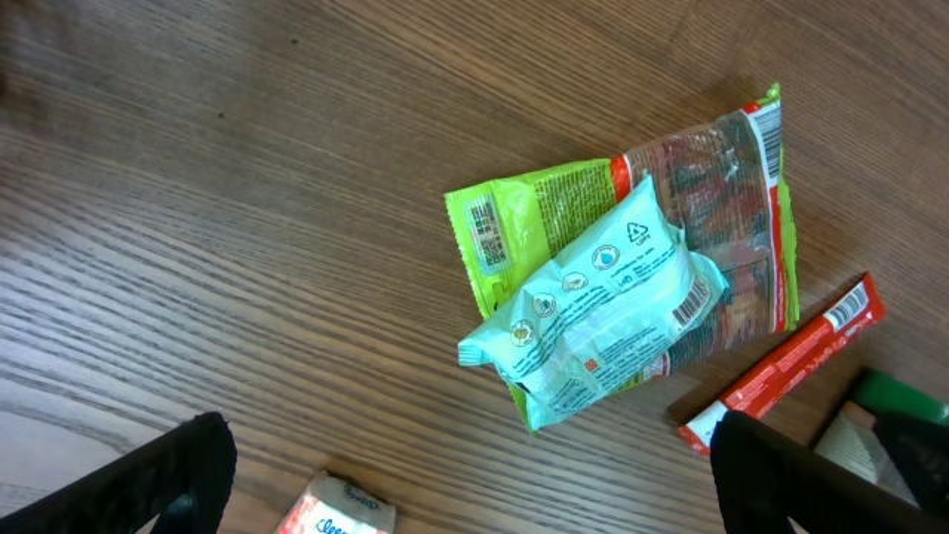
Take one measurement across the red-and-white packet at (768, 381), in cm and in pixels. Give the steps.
True size ≈ 15.1 cm
Edges: (691, 445), (877, 293)
Size in pixels = √((877 - 691)² + (445 - 293)²) = 240 px
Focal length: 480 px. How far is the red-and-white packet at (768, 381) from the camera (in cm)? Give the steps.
Distance = focal length × true size / size in pixels = 480 × 15.1 / 240 = 30.2 cm
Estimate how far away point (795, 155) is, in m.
0.267
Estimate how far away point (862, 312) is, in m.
0.296
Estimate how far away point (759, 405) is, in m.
0.292
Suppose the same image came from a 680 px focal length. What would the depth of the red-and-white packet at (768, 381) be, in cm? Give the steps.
Distance = focal length × true size / size in pixels = 680 × 15.1 / 240 = 42.8 cm
